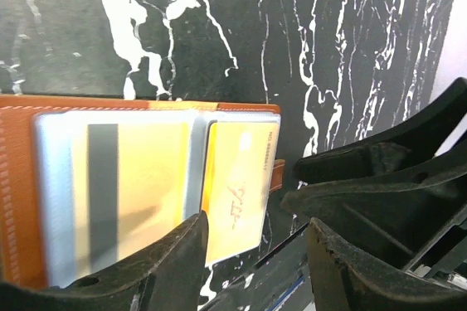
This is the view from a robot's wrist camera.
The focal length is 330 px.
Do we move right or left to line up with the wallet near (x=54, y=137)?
Left!
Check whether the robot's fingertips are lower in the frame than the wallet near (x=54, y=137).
Yes
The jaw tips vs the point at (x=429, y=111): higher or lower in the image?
Lower
